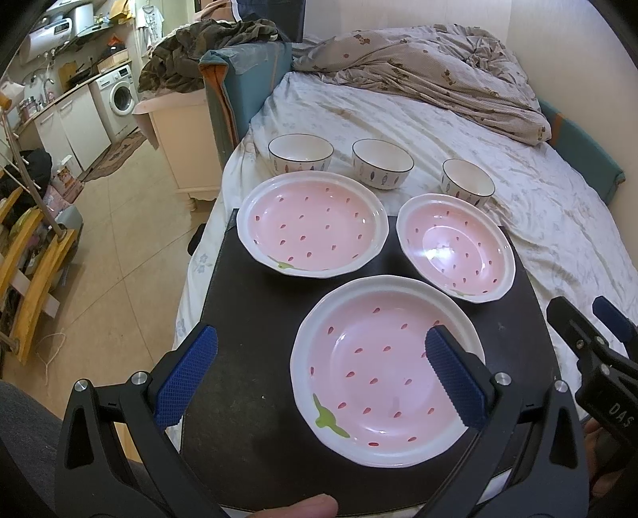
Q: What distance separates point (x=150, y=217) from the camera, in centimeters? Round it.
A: around 100 centimeters
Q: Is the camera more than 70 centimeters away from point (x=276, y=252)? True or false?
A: false
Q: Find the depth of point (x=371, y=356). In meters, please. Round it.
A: around 0.23 meters
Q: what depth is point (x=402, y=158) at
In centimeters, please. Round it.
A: around 42 centimeters
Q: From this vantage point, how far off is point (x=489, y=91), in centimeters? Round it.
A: around 68 centimeters
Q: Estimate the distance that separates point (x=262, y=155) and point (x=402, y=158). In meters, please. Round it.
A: around 0.27 meters
